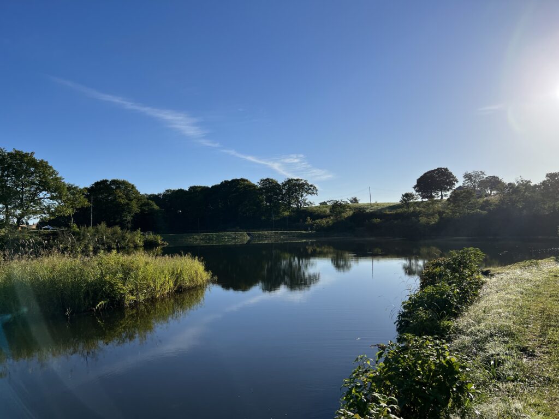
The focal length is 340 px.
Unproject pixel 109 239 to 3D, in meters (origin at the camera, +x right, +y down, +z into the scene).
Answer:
(-20.72, 3.69, 41.19)

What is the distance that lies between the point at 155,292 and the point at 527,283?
13.3 meters

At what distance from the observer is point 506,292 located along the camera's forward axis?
8.94 metres

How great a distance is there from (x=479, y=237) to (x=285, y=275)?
38.7 metres

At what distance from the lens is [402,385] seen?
3.82m

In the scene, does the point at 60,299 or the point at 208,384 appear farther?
the point at 60,299

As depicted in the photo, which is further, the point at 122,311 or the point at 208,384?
the point at 122,311

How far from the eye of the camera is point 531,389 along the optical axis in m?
4.02

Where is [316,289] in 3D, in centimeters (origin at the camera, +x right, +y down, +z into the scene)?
(182, 394, 1666)

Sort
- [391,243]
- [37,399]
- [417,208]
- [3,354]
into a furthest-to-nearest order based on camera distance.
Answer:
[417,208]
[391,243]
[3,354]
[37,399]

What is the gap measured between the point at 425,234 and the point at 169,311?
49.8m

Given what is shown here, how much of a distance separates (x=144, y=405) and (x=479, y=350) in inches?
228

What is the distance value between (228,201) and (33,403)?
73.7 metres

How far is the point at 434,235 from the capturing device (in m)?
53.5

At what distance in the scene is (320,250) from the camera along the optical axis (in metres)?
40.0

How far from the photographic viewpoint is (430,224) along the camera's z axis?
2144 inches

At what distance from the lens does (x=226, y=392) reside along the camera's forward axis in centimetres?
638

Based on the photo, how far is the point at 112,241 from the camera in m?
43.0

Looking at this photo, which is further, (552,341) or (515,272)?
(515,272)

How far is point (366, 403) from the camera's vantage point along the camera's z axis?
11.3ft

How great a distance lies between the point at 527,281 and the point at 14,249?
79.2 feet

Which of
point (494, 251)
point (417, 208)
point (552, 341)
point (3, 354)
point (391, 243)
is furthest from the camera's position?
point (417, 208)

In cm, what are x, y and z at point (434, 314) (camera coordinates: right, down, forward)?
(345, 234, 754)
